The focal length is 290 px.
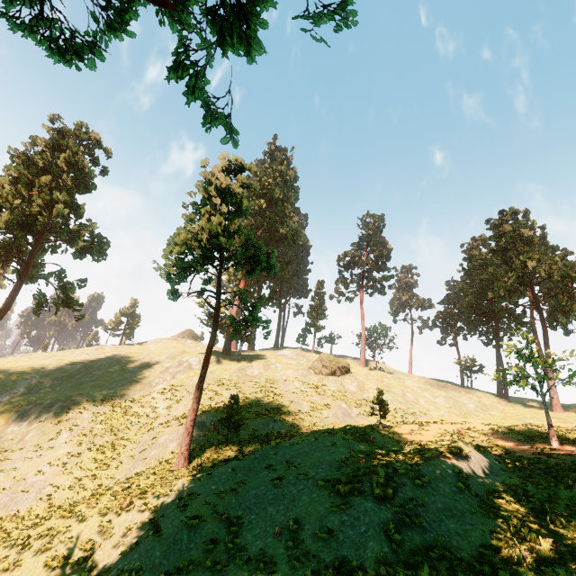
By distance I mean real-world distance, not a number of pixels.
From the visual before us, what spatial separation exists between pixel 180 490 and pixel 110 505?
3.59 metres

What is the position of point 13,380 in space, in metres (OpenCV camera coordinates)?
(-35.62, 11.99, 37.44)

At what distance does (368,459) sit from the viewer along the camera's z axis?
13.6 metres

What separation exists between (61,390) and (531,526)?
44.3 m

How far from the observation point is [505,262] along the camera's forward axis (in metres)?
44.7

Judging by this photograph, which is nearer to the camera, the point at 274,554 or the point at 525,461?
the point at 274,554

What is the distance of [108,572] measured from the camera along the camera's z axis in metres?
11.0

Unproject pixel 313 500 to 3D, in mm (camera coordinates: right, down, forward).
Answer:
(1007, 8355, 11305)

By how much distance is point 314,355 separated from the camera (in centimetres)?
5275

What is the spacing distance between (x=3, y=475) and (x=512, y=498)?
1242 inches

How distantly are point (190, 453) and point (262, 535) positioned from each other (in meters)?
11.4

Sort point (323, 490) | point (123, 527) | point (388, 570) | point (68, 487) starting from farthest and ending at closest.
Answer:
point (68, 487) → point (123, 527) → point (323, 490) → point (388, 570)

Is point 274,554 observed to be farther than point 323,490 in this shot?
No

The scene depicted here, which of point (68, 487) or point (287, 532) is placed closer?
point (287, 532)

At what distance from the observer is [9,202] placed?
28.9 metres

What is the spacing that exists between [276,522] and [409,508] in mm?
4942

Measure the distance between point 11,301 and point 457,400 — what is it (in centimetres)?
5544

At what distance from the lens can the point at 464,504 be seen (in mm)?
10039

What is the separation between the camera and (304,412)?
3030 cm

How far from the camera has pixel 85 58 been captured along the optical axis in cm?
492

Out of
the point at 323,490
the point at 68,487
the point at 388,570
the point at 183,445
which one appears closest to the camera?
the point at 388,570

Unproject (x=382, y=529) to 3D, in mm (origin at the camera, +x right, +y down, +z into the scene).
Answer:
(2967, 7624, 9086)

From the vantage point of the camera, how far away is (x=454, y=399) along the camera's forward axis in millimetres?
40469
